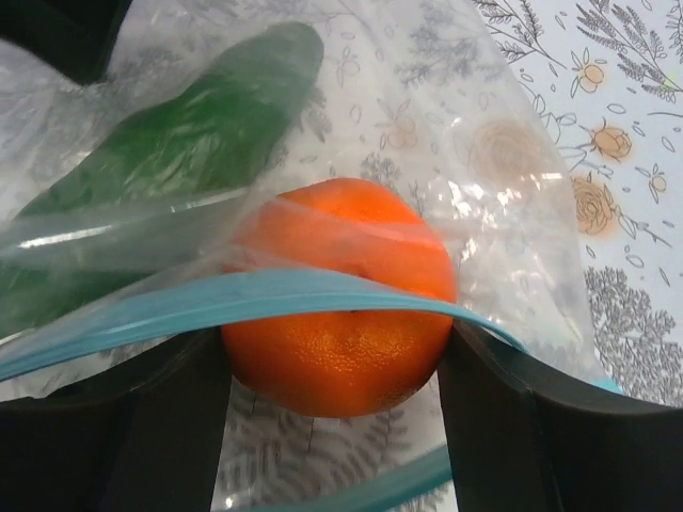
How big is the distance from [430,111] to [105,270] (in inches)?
5.96

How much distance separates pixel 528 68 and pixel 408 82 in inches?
2.53

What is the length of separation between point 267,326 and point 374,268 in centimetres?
3.3

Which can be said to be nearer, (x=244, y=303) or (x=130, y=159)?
(x=244, y=303)

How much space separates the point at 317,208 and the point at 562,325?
0.122 metres

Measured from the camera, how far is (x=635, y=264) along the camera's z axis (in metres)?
0.189

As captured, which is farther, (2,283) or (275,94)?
(275,94)

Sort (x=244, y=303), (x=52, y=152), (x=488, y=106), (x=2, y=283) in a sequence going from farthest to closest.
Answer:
(x=488, y=106) → (x=52, y=152) → (x=2, y=283) → (x=244, y=303)

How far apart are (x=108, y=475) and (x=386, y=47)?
0.656 ft

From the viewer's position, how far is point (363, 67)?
19.5cm

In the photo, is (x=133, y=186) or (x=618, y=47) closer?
(x=133, y=186)

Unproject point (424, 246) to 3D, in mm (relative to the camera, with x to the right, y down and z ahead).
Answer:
(24, -4, 125)

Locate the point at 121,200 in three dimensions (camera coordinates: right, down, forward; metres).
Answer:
(-0.076, -0.021, 0.144)

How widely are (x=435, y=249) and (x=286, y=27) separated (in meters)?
0.135

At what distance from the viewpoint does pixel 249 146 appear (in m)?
0.162

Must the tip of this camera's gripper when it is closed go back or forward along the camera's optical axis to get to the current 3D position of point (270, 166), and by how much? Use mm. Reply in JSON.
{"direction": "forward", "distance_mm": 28}

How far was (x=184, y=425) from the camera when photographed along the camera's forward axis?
9.0 cm

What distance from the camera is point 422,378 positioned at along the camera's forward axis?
0.118 m

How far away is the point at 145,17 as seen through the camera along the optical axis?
0.187 meters

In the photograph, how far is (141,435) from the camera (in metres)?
0.071

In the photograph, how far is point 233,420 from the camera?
6.01 inches

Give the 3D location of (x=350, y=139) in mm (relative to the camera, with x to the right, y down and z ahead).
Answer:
(4, -54, 185)

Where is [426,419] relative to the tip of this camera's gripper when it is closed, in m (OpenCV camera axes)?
(0.034, 0.042, 0.012)

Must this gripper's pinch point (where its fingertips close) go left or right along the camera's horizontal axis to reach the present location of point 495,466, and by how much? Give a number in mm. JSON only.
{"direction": "right", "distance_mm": 33}

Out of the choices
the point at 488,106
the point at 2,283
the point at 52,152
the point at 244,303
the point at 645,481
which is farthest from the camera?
the point at 488,106

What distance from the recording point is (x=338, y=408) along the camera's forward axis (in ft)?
0.374

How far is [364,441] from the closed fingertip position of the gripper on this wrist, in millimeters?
50
